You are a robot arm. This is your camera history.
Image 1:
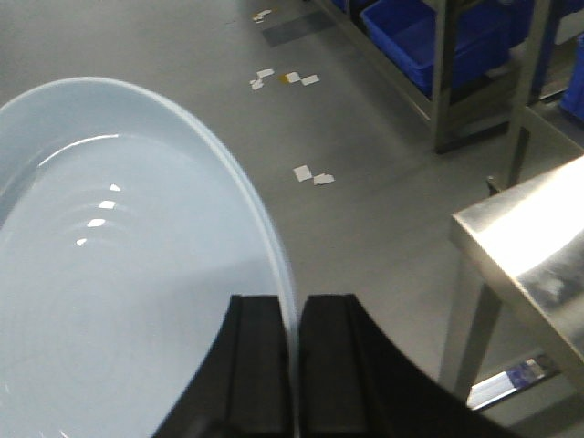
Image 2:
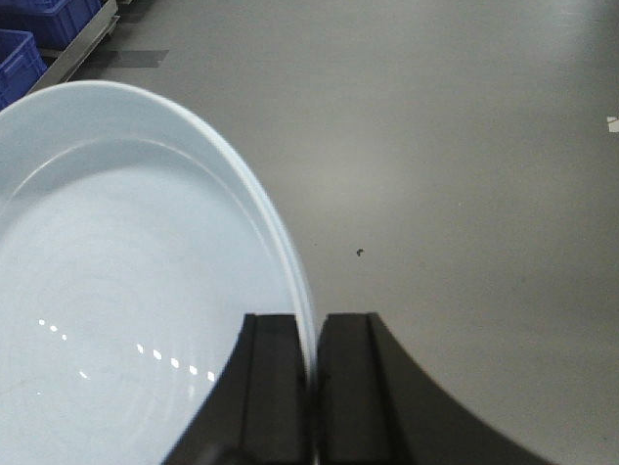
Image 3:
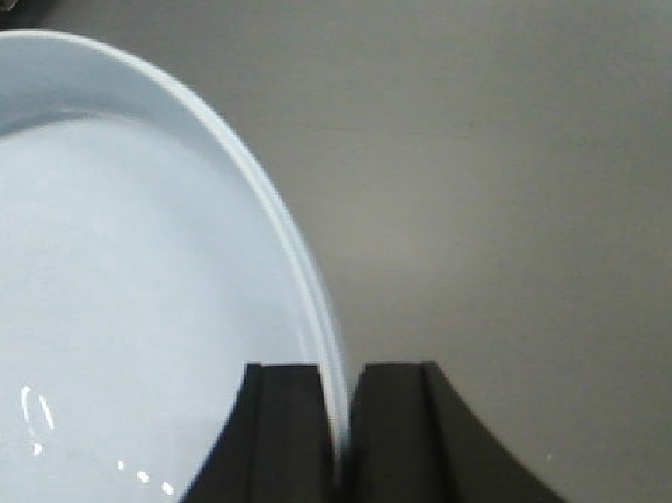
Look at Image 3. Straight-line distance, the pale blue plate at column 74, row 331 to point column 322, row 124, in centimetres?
around 167.8cm

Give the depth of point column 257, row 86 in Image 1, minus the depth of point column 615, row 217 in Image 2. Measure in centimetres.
71.5cm

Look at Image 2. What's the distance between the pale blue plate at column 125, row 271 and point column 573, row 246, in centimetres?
around 139.4cm

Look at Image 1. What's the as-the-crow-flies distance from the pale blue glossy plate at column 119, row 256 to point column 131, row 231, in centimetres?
around 1.0cm

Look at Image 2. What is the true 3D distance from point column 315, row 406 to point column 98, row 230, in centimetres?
around 11.0cm

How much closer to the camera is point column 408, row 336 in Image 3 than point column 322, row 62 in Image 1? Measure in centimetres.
70.6cm

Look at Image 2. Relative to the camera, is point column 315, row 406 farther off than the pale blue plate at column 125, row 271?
nope

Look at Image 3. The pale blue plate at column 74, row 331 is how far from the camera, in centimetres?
around 17.4cm

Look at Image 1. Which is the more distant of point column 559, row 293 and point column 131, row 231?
point column 559, row 293

